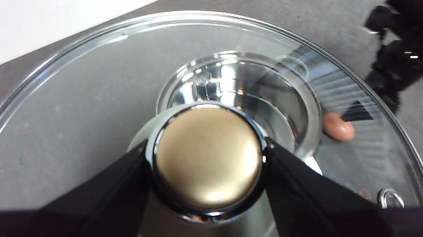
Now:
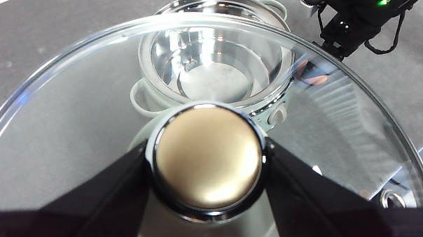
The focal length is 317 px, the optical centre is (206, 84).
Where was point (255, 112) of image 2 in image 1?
hidden
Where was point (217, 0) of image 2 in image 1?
[237, 58]
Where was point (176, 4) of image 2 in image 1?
[193, 63]
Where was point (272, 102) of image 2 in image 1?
hidden
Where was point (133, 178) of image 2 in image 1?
on the gripper
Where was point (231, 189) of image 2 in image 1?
moved
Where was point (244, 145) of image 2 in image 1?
moved
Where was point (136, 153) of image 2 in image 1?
on the gripper
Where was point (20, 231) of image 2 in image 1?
on the gripper
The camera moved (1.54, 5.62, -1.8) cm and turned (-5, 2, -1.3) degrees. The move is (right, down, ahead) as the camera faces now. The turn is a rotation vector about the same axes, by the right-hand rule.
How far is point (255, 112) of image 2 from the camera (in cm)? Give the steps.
Match in image 1: hidden, so can't triangulate
Depth ≈ 42.6 cm
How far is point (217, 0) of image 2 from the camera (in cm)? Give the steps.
Match in image 1: (237, 58)
Lens distortion: small
Without the rotation = (237, 58) rotated by (5, -2, 1.3) degrees = (227, 31)
Disparity in y = 31 − 0 = 31 px
Pixels from centre = 31 − 84 = -53 px
Depth = (focal length × move down − pixels from centre × move ahead) ÷ disparity = (317 × 5.62 − (-53) × (-1.8)) ÷ 31 = (1781.54 − 95.4) ÷ 31 = 1686.14 ÷ 31 = 54.4 cm
